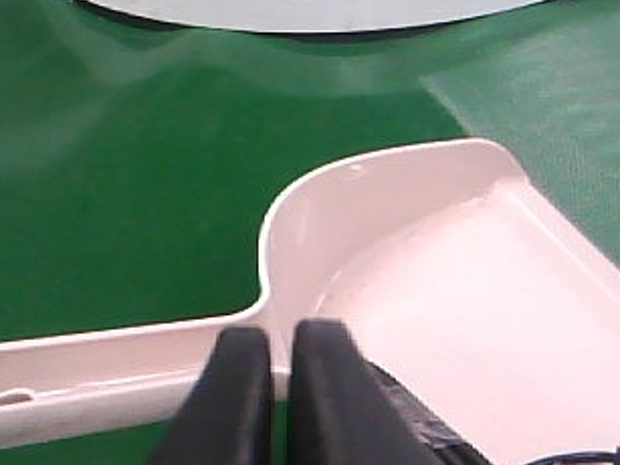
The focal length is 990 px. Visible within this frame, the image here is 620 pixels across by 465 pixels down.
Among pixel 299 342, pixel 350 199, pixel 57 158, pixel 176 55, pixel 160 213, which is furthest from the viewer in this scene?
pixel 176 55

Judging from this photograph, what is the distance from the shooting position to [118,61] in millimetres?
606

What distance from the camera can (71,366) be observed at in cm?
29.9

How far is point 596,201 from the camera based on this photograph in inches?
18.48

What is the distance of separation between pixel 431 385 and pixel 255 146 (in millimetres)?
188

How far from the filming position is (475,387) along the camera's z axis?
1.254ft

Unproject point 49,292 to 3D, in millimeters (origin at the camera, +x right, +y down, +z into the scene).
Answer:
(-116, 26, 444)

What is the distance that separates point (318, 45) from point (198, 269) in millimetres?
210

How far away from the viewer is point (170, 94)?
22.47 inches

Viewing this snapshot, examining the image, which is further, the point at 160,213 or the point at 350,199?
the point at 160,213

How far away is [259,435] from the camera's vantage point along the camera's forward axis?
0.094 m

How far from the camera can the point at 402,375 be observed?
389 mm

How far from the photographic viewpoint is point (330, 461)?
3.44 inches

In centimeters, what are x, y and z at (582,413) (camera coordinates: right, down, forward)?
(9.8, 6.5, 37.1)

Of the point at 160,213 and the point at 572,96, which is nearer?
the point at 160,213

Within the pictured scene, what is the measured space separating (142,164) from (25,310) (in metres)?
0.113

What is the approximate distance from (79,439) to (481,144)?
0.217 meters

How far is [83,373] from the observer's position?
0.300 meters

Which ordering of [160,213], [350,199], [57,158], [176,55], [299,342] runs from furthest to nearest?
[176,55]
[57,158]
[160,213]
[350,199]
[299,342]

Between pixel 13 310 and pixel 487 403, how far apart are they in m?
0.205

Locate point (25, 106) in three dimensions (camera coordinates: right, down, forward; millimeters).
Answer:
(-166, -73, 572)

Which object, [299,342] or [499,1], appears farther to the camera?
[499,1]

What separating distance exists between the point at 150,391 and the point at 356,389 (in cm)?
20.2
